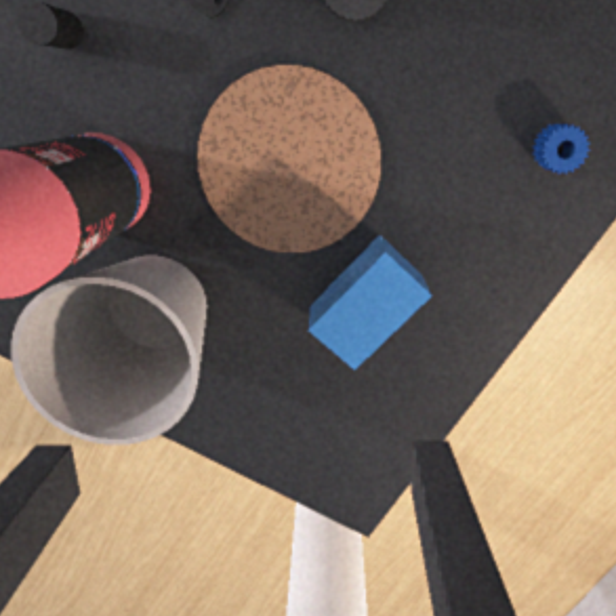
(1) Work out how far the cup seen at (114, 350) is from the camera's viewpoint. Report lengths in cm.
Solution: 33.7
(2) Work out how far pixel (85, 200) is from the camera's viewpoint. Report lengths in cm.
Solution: 24.3
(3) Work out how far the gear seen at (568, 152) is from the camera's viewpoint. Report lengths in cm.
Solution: 30.3
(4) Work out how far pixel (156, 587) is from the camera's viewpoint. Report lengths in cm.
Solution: 128.6
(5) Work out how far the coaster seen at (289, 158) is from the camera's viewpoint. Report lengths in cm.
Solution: 31.5
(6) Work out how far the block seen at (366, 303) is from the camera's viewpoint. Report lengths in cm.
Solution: 30.3
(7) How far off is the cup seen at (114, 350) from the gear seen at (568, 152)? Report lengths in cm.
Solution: 26.2
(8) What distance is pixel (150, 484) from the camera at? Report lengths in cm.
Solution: 119.8
